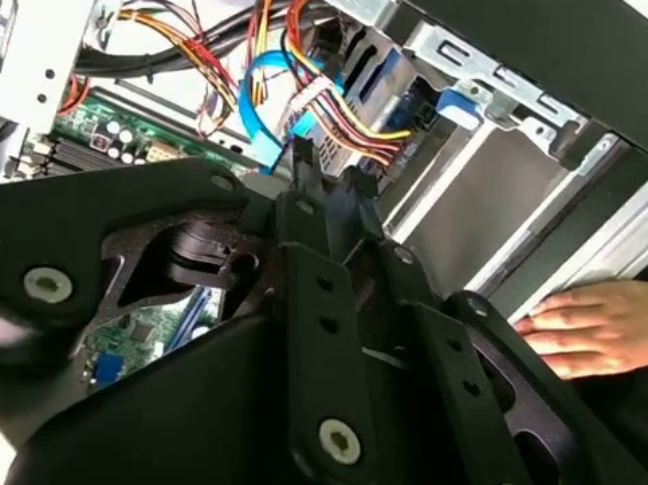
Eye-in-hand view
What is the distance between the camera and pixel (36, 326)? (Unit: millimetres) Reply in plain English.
Pixel (36, 326) has a depth from the camera of 62 mm.
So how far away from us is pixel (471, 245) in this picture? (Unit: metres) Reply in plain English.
The camera is separated from pixel (471, 245) by 0.298 m.
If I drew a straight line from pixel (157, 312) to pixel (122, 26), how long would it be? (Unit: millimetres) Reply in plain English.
The estimated distance from pixel (122, 26) to pixel (157, 312) is 235 mm.
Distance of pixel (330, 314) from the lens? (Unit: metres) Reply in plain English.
Along the camera's viewing axis, pixel (330, 314) is 0.086 m out.
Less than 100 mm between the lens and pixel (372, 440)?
Yes.
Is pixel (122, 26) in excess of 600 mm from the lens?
No.
